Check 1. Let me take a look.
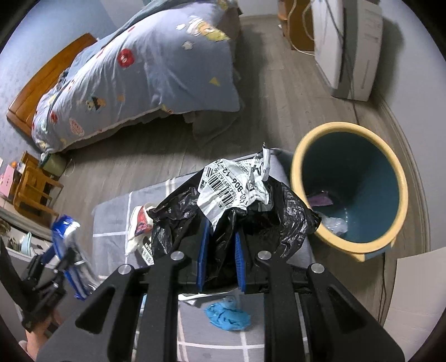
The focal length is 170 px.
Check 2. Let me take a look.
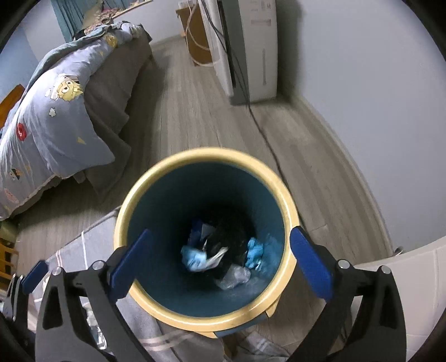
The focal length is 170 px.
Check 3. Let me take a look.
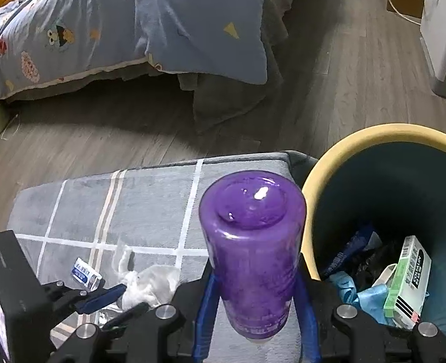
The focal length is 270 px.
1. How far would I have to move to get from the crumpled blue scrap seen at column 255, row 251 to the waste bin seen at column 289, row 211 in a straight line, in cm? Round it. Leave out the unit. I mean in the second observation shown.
21
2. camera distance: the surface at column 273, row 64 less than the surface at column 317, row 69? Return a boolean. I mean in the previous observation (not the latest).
false
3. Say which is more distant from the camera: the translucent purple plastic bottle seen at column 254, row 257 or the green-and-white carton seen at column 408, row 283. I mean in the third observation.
green-and-white carton
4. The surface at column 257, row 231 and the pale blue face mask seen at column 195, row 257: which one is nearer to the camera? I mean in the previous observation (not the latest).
pale blue face mask seen at column 195, row 257
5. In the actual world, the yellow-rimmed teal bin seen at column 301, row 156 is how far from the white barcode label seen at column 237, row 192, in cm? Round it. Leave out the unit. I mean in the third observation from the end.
22
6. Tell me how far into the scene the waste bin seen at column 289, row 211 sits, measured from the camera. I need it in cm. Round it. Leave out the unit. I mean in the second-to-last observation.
20
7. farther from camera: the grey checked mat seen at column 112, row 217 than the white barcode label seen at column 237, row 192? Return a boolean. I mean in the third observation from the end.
true
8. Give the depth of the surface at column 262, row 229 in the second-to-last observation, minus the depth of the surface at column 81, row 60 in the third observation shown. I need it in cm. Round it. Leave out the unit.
-33
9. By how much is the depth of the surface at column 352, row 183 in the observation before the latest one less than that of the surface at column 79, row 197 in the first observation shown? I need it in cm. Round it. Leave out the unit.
42
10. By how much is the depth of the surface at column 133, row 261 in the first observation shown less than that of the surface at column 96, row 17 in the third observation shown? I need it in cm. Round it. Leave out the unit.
21
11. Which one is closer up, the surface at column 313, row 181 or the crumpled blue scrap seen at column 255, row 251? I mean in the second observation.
crumpled blue scrap seen at column 255, row 251
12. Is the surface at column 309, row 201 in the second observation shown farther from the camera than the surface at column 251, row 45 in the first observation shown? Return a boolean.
false
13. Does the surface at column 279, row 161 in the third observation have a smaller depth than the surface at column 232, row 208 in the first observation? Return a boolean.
false
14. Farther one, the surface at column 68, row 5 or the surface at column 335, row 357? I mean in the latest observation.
surface at column 68, row 5
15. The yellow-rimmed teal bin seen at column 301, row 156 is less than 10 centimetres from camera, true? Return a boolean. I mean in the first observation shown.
false
